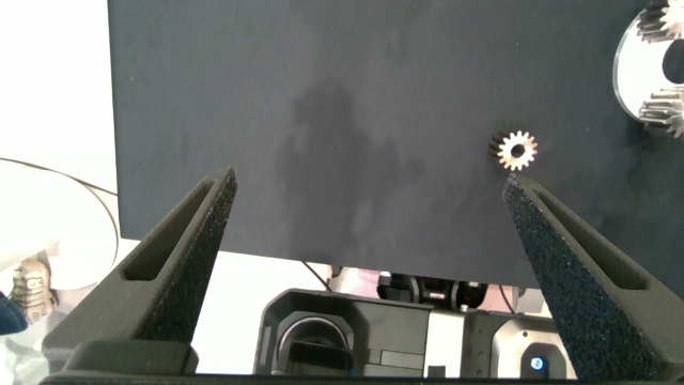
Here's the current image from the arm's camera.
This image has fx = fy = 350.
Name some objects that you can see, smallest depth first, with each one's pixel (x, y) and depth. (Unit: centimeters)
small metal gear: [663, 112], 35.6 cm
metal planetary gear carrier: [641, 87], 36.6 cm
small metal gear: [514, 151], 37.6 cm

